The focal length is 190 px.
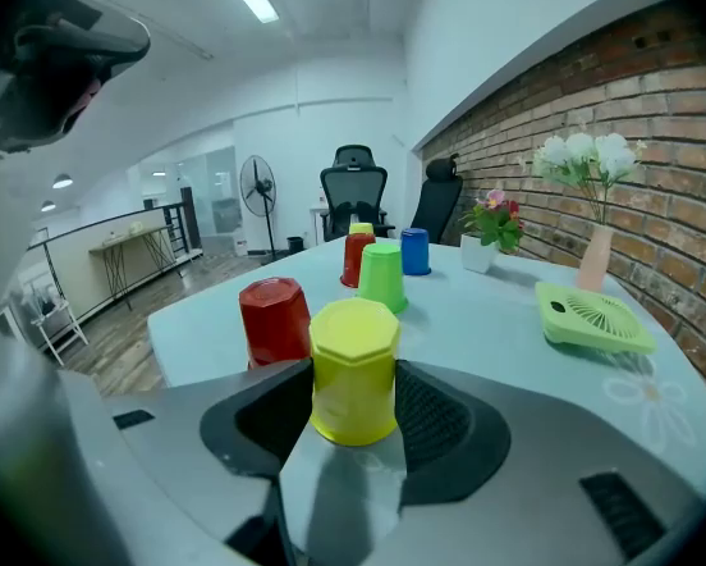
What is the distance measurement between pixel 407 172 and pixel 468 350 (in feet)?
8.225

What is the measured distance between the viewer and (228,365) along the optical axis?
162 mm

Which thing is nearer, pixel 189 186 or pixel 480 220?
pixel 480 220

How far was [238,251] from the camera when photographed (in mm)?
2942

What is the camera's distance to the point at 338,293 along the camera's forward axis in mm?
286

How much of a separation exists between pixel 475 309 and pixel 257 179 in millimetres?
2648

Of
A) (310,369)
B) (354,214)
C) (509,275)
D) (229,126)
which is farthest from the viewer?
(229,126)

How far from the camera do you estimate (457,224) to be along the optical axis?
1279 mm

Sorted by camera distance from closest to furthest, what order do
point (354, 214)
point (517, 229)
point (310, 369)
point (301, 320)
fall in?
1. point (310, 369)
2. point (301, 320)
3. point (517, 229)
4. point (354, 214)

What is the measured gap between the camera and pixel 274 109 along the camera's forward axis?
1958 mm

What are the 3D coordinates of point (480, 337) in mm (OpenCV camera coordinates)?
(138, 61, 186)

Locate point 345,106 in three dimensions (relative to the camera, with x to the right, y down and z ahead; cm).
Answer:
(-9.8, -224.7, 191.5)

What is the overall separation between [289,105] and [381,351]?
3140mm

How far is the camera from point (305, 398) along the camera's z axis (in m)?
0.090

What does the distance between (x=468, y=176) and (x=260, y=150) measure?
8.756 ft

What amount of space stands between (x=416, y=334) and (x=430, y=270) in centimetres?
18.3

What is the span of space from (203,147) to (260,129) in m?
1.163

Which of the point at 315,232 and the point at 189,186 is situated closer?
the point at 315,232

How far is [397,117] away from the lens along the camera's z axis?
6.285 feet

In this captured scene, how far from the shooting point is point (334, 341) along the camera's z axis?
9.0 centimetres

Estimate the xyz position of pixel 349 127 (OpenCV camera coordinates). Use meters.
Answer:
(-0.047, -1.987, 2.037)

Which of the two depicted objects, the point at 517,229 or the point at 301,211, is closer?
the point at 517,229

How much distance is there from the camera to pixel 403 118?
6.275 feet
